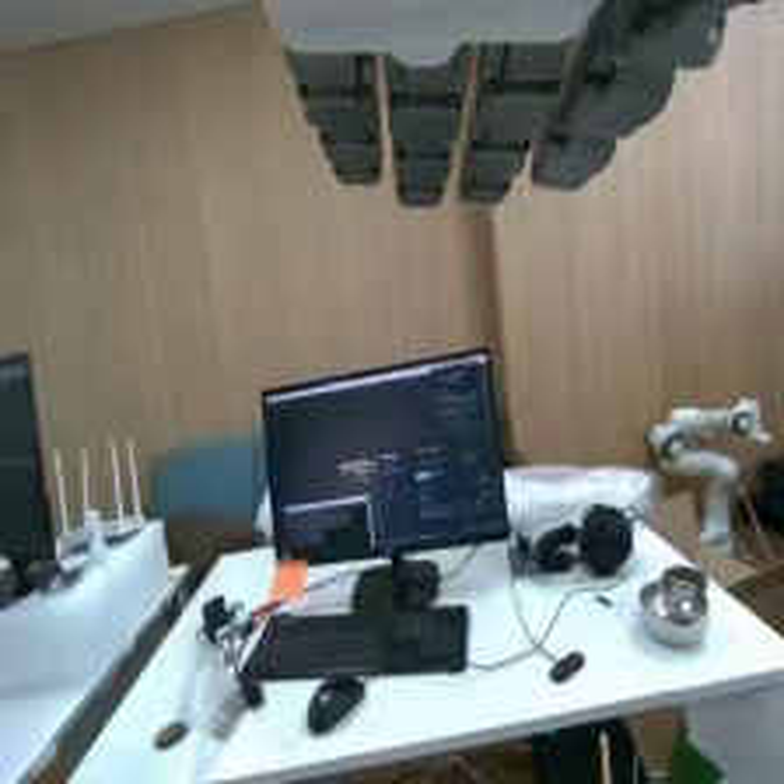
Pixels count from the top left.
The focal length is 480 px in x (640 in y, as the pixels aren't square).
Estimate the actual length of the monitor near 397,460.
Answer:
~20.9 inches.
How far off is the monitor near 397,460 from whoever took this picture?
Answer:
~42.9 inches.
